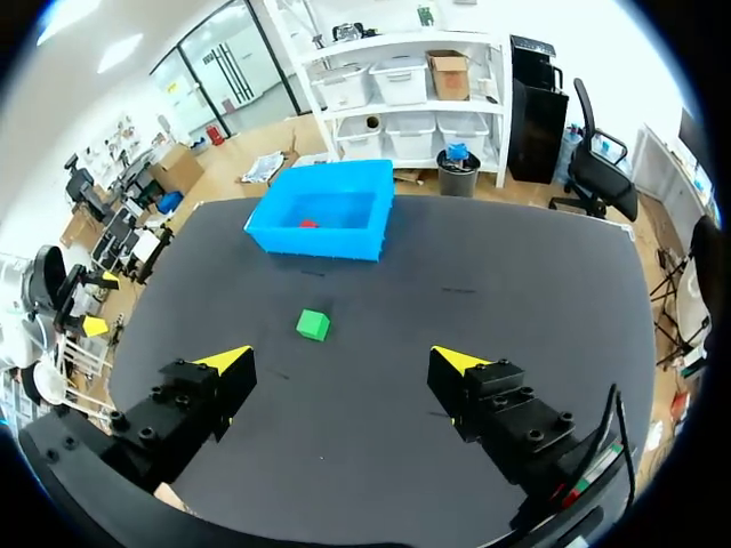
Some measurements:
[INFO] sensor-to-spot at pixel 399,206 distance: 40.6 centimeters
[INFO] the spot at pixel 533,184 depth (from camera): 125.1 centimeters
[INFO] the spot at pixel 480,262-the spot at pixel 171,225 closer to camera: The spot at pixel 480,262
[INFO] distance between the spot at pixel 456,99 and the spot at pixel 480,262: 115.9 centimeters
